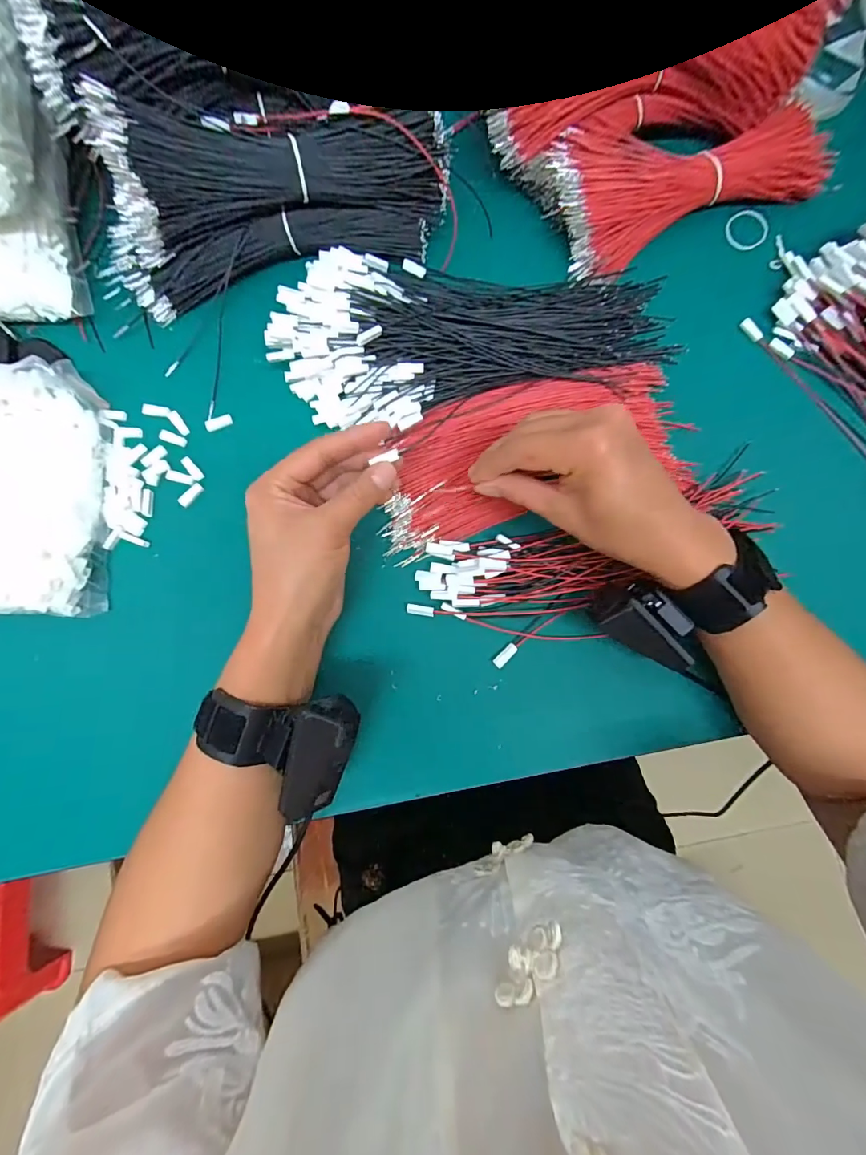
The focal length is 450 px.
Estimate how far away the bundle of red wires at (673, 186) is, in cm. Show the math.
Edges: (560, 211), (810, 114)
Actual size ≈ 21.5 cm
Apparent size = sqrt((810 - 560)^2 + (211 - 114)^2) = 268 px
Depth = focal length * actual size / apparent size = 450 * 21.5 / 268 = 36.1 cm
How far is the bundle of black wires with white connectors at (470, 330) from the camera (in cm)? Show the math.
Edges: (264, 348), (676, 348)
Actual size ≈ 31.4 cm
Apparent size = 676 - 264 = 412 px
Depth = focal length * actual size / apparent size = 450 * 31.4 / 412 = 34.3 cm
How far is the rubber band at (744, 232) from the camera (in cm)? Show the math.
Edges: (723, 230), (770, 230)
Actual size ≈ 3.9 cm
Apparent size = 770 - 723 = 47 px
Depth = focal length * actual size / apparent size = 450 * 3.9 / 47 = 37.3 cm
